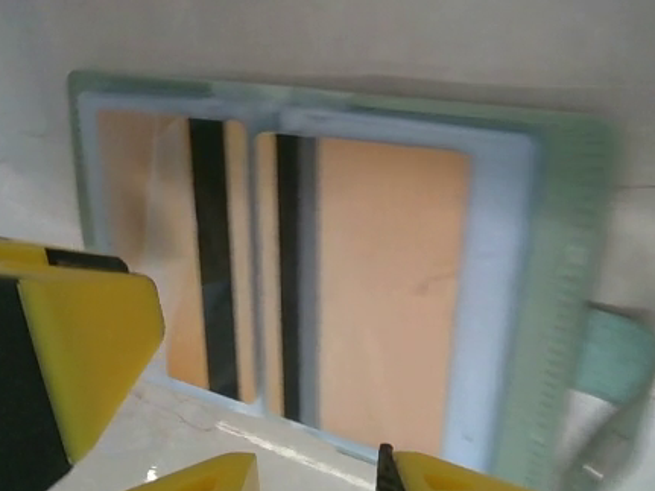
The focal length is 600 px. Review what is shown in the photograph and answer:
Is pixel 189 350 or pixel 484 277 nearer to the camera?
pixel 484 277

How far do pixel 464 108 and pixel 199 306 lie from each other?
0.097 meters

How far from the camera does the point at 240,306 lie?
0.567 ft

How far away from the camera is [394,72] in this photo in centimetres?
13.9

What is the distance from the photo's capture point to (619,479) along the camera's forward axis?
0.144 m

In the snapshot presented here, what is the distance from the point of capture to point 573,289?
0.425 feet

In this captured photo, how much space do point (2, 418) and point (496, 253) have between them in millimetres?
102

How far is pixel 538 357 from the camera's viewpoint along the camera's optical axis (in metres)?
0.137

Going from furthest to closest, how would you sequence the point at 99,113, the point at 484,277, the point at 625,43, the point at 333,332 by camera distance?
the point at 99,113, the point at 333,332, the point at 484,277, the point at 625,43

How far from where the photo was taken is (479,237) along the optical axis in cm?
13.3

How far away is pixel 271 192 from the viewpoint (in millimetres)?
155

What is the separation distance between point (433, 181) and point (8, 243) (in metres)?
0.109

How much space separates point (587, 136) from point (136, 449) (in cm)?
20.7

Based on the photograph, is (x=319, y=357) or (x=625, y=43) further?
(x=319, y=357)

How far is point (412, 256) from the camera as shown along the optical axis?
14.2 centimetres

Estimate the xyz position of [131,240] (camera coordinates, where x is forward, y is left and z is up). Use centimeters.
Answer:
(19.7, 6.5, 0.1)

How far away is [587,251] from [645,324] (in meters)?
0.021

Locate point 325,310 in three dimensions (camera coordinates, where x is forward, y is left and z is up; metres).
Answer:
(0.158, 0.000, -0.017)

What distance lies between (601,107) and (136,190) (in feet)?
0.445

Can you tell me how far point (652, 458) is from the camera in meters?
0.138

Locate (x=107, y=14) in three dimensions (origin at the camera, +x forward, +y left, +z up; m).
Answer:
(0.175, 0.065, 0.068)

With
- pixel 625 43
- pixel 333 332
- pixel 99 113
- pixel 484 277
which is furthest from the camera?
pixel 99 113

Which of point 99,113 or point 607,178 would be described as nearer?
point 607,178
